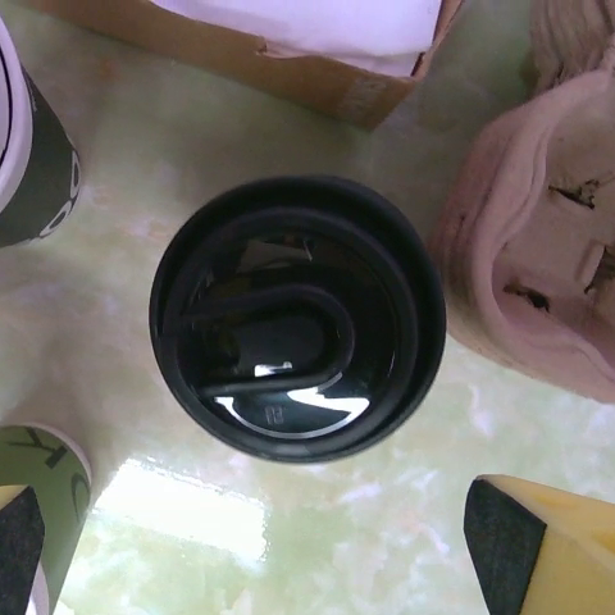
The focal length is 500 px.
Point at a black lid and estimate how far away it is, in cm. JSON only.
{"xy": [299, 313], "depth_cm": 13.6}
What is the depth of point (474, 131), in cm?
24.1
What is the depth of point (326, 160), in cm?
24.0
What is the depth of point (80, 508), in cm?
21.4
